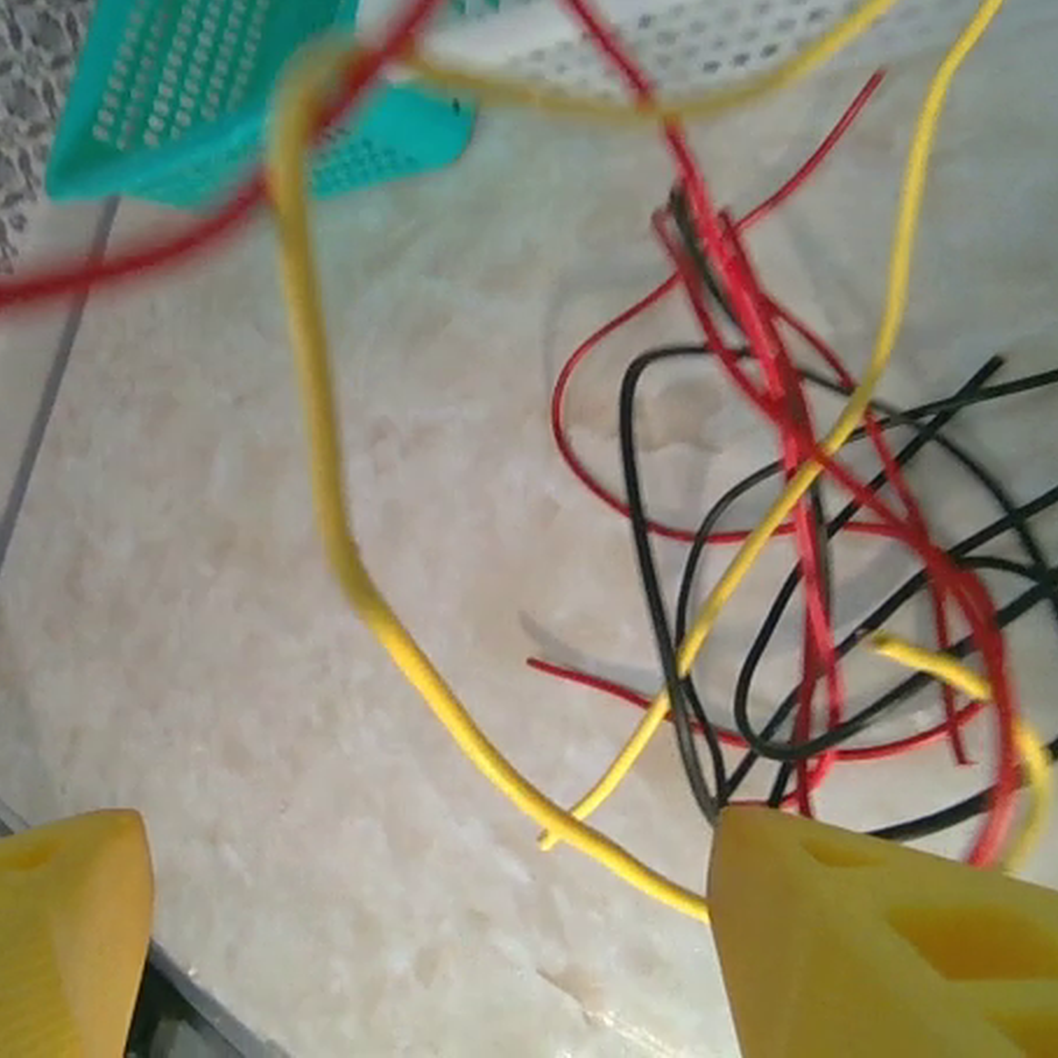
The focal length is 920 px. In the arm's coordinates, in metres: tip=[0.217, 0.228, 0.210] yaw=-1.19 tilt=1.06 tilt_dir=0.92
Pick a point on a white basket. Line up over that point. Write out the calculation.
White basket: pixel (707, 26)
Going straight down, the gripper lands at: (962, 865)
Gap right in the picture ≈ -0.001 m
Gap up in the picture ≈ 0.230 m
Picture right, in the arm's axes = (cos(yaw), sin(yaw)) = (cos(-1.19), sin(-1.19)) = (0.372, -0.928)
Picture up, in the arm's axes = (-sin(yaw), cos(yaw)) = (0.928, 0.372)
Move = gap right × picture right + gap up × picture up = -0.001 × (0.372, -0.928) + 0.230 × (0.928, 0.372) = (0.213, 0.086) m
Goal = tip + move = (0.217, 0.228) + (0.213, 0.086) = (0.430, 0.314) m
Length of the move = √(0.213² + 0.086²) = 0.230 m
Lined up already (within 0.02 m)? 0.230 ≥ 0.02, so no
